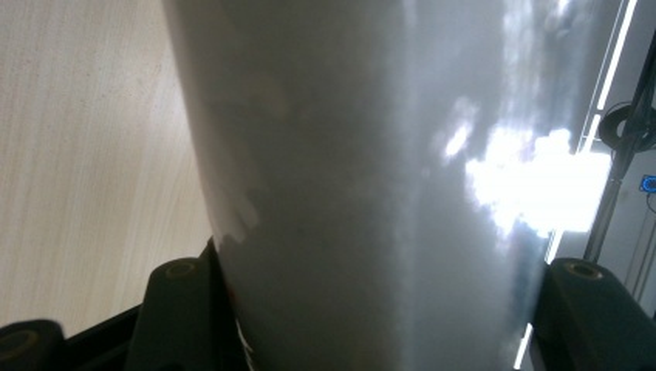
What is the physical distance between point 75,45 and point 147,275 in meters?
0.177

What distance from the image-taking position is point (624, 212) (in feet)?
3.835

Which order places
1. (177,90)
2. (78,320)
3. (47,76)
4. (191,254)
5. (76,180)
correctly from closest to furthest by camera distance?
(47,76) < (76,180) < (78,320) < (177,90) < (191,254)

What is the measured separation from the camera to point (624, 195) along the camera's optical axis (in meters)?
1.114

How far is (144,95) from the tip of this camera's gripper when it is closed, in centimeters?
16.6

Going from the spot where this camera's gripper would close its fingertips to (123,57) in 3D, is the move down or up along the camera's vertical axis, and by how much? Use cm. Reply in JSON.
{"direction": "up", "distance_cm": 7.6}

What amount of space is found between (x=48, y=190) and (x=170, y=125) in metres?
0.105

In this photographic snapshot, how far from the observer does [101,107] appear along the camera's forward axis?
0.174 metres

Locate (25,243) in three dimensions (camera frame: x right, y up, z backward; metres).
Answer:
(-0.133, -0.026, -0.148)

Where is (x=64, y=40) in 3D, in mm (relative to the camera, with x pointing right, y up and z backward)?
(-114, 62, -144)

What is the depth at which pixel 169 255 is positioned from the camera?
11.56 inches

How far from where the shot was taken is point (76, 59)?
0.152 meters

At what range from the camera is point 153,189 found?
0.244 m

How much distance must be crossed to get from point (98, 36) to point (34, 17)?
0.106ft

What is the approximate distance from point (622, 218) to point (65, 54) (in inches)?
61.79

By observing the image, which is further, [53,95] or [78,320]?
[78,320]

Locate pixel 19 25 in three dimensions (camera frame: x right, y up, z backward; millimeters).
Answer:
(-115, 60, -125)

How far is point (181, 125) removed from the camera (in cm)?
26.2

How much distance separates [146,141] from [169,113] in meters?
0.032

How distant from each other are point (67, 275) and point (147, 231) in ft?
0.236

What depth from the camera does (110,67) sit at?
0.570 feet

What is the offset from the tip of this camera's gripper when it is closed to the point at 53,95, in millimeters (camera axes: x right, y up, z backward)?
(-128, 46, -32)

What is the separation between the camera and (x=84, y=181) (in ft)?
0.568

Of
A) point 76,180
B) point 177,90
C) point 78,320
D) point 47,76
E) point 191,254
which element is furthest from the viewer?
point 191,254

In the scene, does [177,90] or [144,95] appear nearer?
[144,95]
